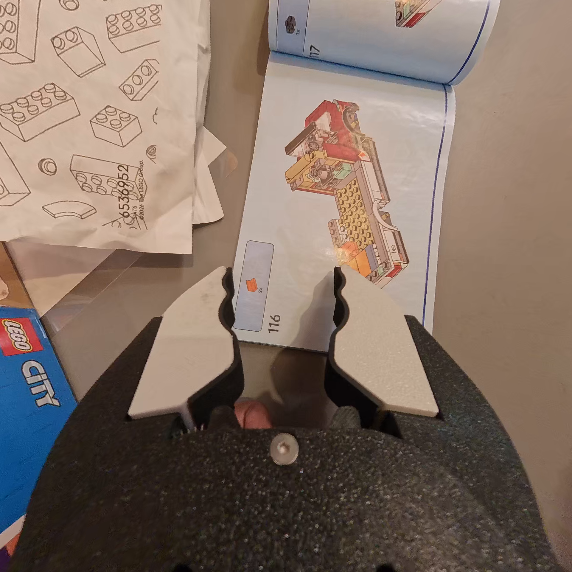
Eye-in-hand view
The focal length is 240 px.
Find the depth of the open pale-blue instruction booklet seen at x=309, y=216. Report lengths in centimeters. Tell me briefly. In camera coordinates, the open pale-blue instruction booklet seen at x=309, y=216 has a depth of 15cm.
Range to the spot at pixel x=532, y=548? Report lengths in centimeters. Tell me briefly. The spot at pixel x=532, y=548 lies at roughly 4cm from the camera.
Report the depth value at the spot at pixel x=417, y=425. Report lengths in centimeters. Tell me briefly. From the viewpoint of this photo, the spot at pixel x=417, y=425 is 6cm away.
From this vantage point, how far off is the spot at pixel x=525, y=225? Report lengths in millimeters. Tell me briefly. The spot at pixel x=525, y=225 lies at roughly 164mm from the camera.
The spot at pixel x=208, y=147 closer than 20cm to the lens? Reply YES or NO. YES.
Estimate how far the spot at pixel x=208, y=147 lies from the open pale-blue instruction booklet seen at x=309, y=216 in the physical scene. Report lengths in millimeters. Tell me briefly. The open pale-blue instruction booklet seen at x=309, y=216 and the spot at pixel x=208, y=147 are 80mm apart.
